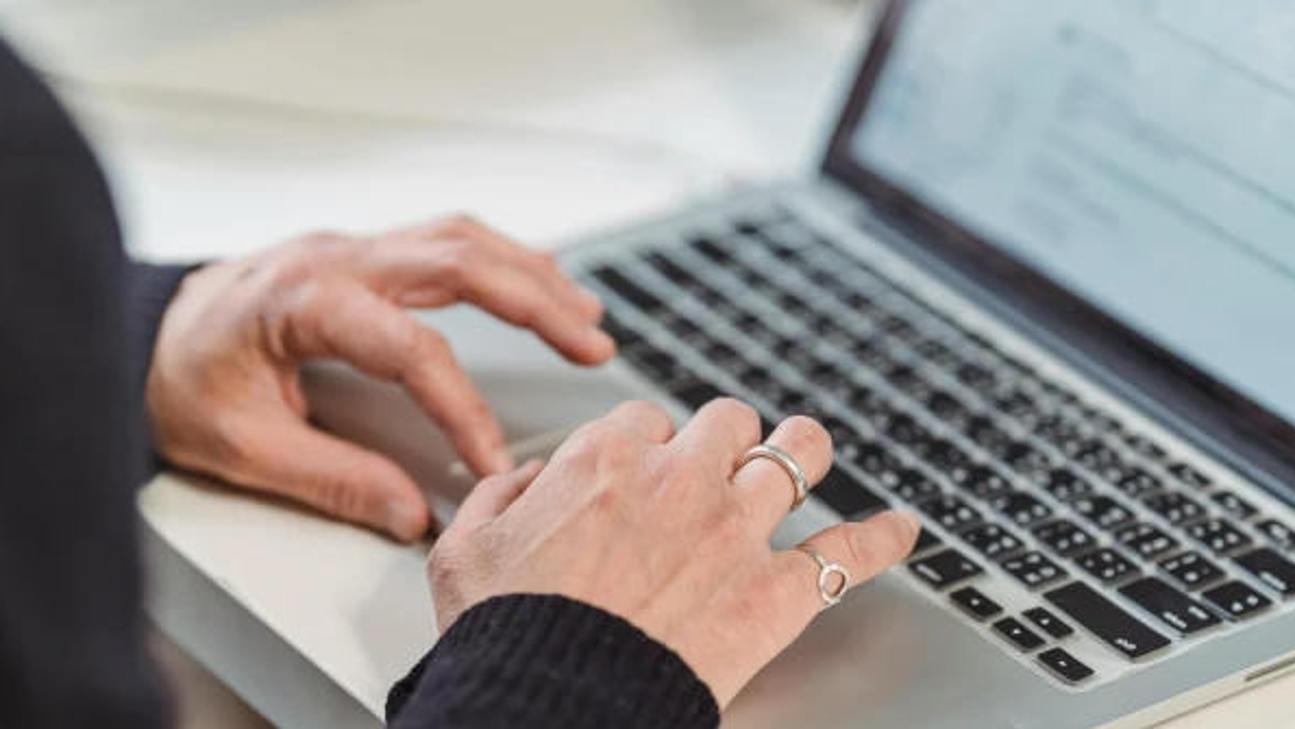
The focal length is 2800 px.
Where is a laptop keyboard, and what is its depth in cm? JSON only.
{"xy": [960, 447], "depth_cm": 88.6}
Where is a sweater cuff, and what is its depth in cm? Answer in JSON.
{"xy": [566, 693], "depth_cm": 72.2}
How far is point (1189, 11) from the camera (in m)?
0.917
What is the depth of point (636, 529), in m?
0.768
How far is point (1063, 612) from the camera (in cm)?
81.1
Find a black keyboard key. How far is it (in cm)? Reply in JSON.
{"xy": [1108, 621], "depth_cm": 80.7}
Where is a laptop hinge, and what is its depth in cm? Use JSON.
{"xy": [1119, 373], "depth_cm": 93.1}
